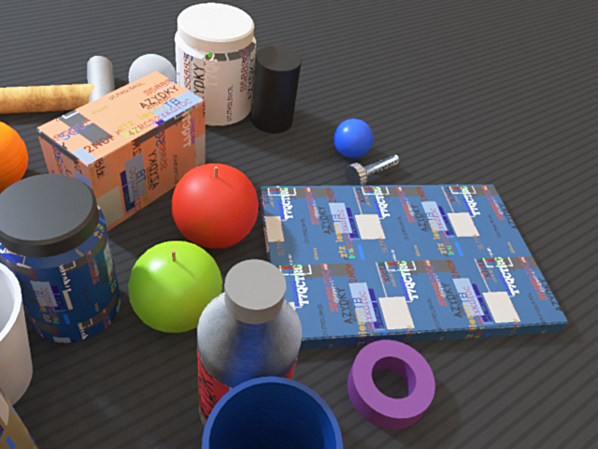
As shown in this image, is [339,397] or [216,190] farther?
[216,190]

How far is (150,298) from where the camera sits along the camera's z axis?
0.357 meters

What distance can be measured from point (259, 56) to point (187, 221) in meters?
0.201

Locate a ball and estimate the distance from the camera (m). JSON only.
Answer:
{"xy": [353, 138], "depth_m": 0.529}

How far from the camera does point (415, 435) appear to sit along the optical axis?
367mm

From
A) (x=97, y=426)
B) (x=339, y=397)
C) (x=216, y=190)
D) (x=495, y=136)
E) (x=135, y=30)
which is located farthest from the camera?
(x=135, y=30)

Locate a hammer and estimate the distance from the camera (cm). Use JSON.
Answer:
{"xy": [61, 94], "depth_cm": 53.2}

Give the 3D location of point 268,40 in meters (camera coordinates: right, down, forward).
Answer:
(-0.040, -0.240, 0.698)

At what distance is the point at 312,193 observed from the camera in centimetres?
49.4

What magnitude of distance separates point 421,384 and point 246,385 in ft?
0.518

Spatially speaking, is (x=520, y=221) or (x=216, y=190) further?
(x=520, y=221)

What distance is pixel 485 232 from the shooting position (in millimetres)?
489

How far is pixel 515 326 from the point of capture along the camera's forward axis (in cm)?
42.4

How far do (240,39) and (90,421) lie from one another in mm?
347

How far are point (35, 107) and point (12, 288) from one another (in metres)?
0.277

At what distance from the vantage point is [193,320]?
1.210 feet

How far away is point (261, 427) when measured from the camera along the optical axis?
0.311 metres

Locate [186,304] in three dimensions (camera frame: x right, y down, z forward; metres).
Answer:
(-0.076, 0.054, 0.359)

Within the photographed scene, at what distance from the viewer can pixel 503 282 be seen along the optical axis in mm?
451
